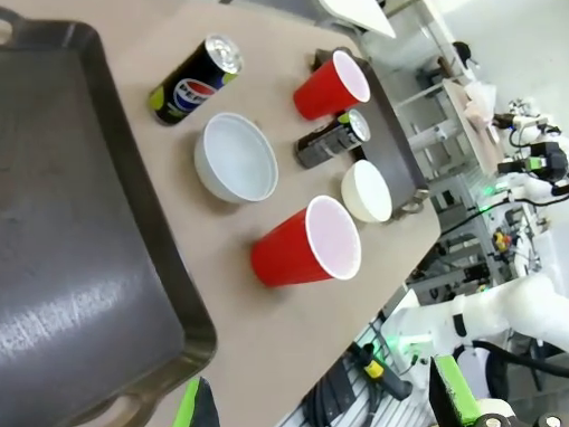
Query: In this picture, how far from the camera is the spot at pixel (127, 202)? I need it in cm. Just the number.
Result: 38.2
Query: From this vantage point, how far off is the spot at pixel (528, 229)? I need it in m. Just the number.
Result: 2.896
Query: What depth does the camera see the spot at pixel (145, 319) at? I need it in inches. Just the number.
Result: 14.0
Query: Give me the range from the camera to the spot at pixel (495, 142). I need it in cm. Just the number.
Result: 256.8
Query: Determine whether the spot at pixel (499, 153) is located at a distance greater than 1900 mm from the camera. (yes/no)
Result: Yes.
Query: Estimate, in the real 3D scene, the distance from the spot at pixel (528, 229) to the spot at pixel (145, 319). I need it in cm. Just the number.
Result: 330.5
